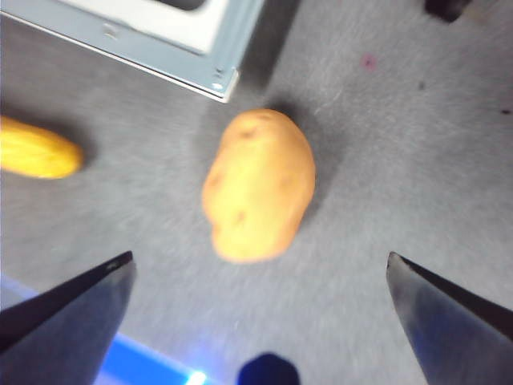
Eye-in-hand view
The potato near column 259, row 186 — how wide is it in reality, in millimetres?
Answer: About 61 millimetres.
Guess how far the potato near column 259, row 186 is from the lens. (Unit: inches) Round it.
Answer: About 8 inches.
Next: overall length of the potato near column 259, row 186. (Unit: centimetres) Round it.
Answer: About 9 centimetres.
